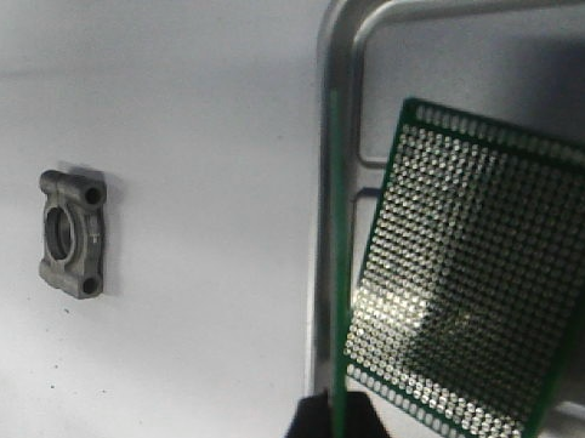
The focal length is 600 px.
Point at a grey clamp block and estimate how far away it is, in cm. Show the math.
Position in the image: (69, 266)
Endpoints: (72, 295), (73, 175)
Apparent size = sqrt((73 - 72)**2 + (295 - 175)**2) = 120 px
Actual size ~ 5.3 cm
Depth = focal length * actual size / apparent size = 600 * 5.3 / 120 = 26.5 cm
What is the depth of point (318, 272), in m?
0.17
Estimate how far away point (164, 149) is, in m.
0.23
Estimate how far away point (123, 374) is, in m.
0.27
